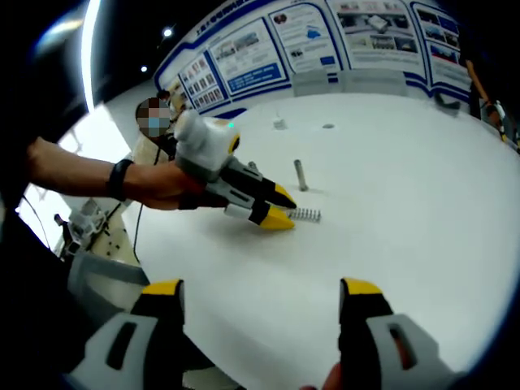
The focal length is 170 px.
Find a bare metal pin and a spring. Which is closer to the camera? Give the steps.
Bare metal pin: at (304, 187), depth ≈ 29.2 cm
Spring: at (304, 214), depth ≈ 25.0 cm
Depths: 25.0 < 29.2
Closer to the camera: spring
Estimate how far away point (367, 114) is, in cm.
46.3
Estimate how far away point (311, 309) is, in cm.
15.3
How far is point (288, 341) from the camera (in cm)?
13.3
